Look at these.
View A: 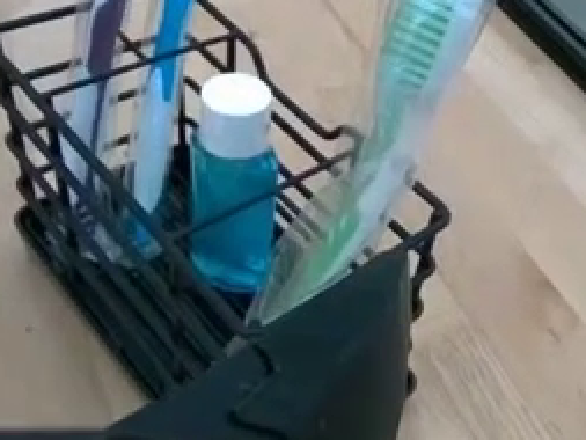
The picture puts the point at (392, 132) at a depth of 168mm.
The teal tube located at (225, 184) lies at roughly 265mm from the camera.
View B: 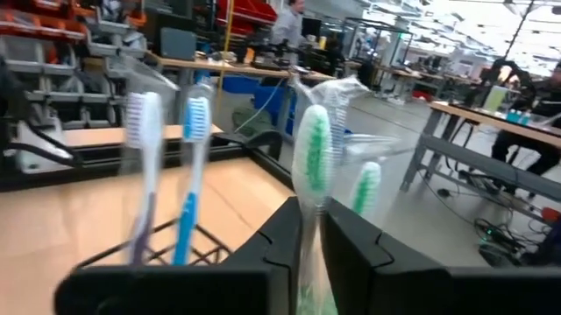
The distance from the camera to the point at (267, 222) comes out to 80mm.
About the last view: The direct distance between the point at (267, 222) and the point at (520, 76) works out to 3056mm.
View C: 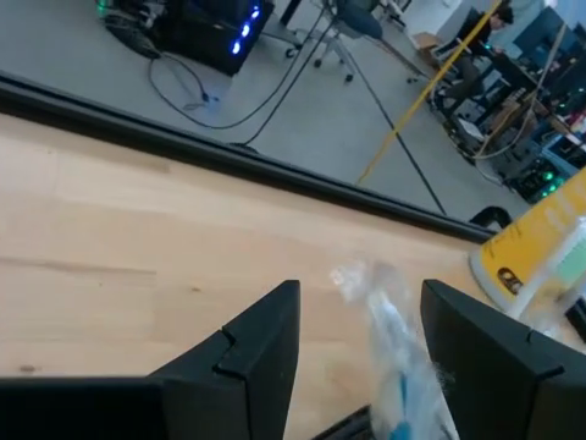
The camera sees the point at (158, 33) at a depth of 2204mm.
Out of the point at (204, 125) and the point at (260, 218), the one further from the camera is the point at (204, 125).
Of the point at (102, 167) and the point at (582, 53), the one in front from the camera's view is the point at (102, 167).
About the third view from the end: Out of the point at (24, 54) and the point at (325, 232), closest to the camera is the point at (325, 232).
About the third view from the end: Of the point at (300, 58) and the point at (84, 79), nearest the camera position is the point at (84, 79).
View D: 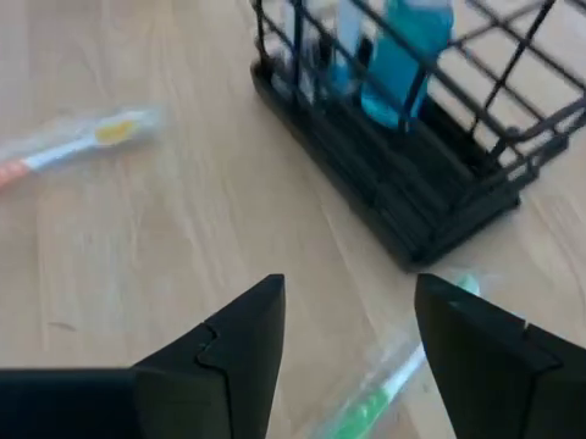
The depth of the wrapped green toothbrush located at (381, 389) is 169mm.
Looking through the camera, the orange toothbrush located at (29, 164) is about 216mm away.
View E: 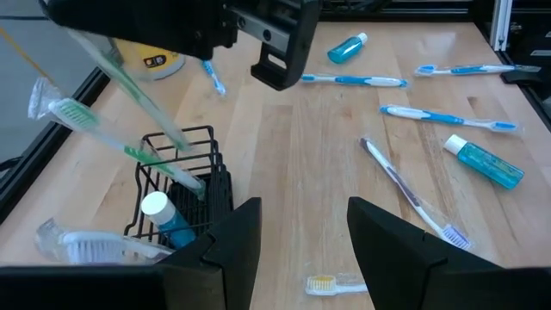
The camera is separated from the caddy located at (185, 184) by 319mm.
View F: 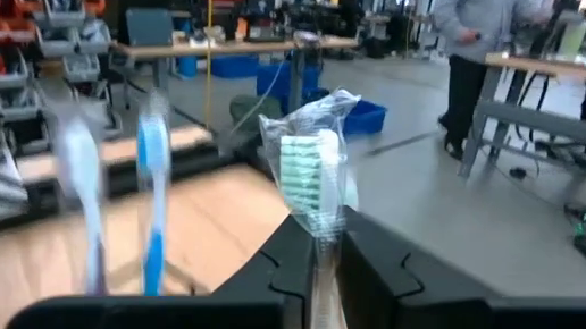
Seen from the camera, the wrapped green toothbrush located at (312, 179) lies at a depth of 97mm.
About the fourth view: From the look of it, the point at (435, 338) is 90mm from the camera.
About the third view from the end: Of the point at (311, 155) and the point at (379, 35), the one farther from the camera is the point at (311, 155).
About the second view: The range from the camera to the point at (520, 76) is 2305mm.
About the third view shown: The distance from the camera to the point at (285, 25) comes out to 3261mm.
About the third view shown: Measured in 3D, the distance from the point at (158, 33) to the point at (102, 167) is 2228mm.
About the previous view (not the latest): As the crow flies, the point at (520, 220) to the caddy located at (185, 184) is 387mm.
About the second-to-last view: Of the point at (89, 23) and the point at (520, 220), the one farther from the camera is the point at (520, 220).
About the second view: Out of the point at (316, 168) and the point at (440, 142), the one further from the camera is the point at (440, 142).
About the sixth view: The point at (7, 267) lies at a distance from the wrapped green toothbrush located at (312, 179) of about 376mm.
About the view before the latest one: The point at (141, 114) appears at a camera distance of 454mm.
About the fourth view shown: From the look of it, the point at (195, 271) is 193mm from the camera.
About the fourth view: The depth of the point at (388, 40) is 182mm.
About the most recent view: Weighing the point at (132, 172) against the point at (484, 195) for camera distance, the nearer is the point at (132, 172).
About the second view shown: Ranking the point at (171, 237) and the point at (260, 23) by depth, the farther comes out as the point at (260, 23).
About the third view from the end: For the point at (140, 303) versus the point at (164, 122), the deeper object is the point at (164, 122).
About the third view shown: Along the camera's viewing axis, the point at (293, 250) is 344mm out.
